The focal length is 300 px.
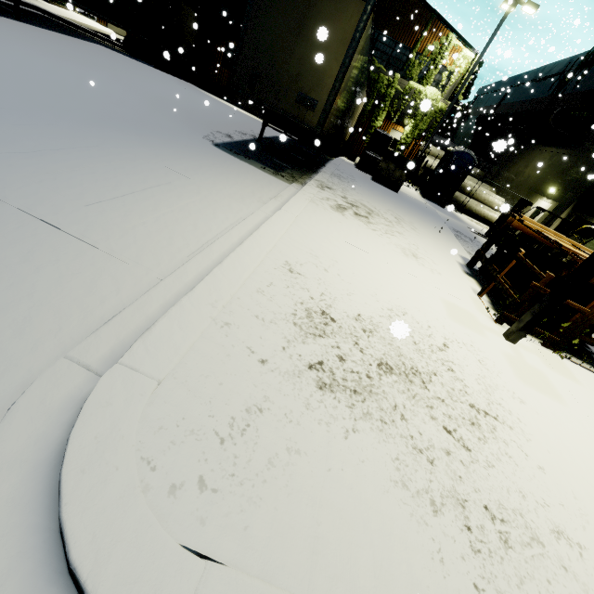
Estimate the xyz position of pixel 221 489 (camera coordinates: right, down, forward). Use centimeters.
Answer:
(-43, 109, 169)

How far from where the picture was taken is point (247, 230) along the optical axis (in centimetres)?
481

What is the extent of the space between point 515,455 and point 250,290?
3.13m

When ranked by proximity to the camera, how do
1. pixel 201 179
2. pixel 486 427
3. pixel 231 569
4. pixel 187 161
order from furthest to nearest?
pixel 187 161 > pixel 201 179 > pixel 486 427 > pixel 231 569

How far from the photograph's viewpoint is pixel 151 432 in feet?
5.77

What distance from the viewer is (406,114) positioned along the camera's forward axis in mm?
19578

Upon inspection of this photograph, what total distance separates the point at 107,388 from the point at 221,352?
823mm

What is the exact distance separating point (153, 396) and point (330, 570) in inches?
56.0

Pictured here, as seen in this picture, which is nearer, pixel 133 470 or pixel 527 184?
pixel 133 470

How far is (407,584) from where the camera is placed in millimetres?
1700

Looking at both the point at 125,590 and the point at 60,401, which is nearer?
the point at 125,590

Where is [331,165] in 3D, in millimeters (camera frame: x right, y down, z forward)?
(1378, -5199, 11758)

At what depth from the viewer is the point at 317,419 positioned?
2311 millimetres

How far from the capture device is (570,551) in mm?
2297

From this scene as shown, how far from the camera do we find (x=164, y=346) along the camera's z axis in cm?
223

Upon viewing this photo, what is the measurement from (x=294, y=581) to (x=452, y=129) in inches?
2234

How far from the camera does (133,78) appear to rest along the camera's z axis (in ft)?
36.2

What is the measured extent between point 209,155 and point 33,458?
7317 millimetres

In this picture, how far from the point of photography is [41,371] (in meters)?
2.04

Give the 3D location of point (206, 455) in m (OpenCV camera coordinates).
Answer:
(-0.55, 0.96, 1.79)

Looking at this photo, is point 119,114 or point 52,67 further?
point 52,67

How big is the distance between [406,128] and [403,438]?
22.1 metres

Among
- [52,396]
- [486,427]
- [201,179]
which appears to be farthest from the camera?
[201,179]
